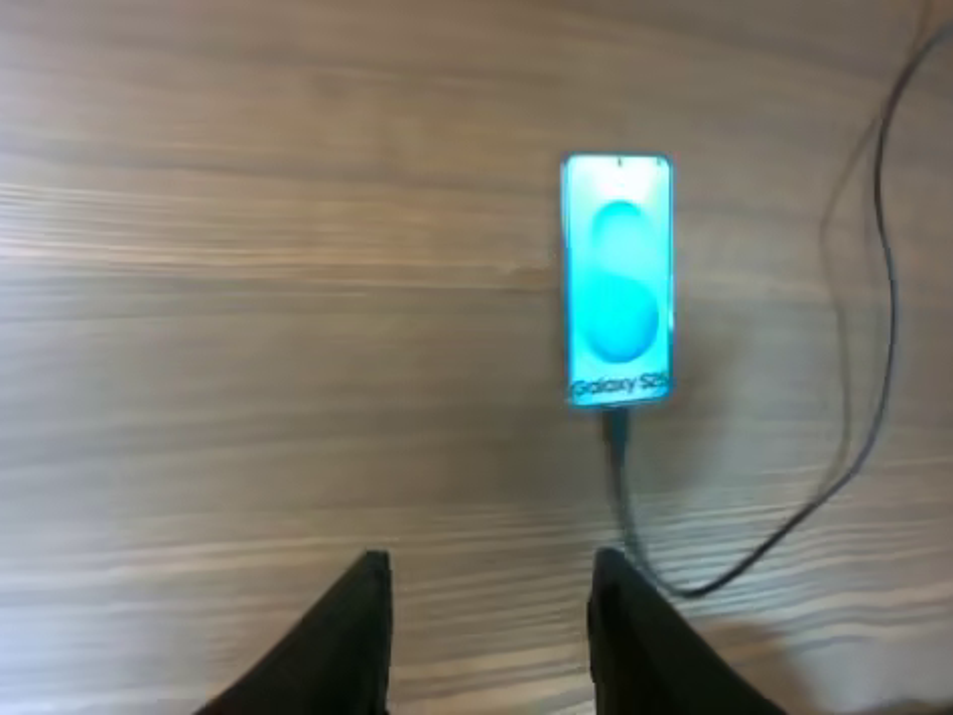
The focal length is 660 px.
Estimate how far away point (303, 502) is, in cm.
33.7
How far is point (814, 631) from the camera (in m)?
0.482
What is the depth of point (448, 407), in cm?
35.8
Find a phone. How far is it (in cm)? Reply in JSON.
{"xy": [619, 188], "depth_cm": 37.3}
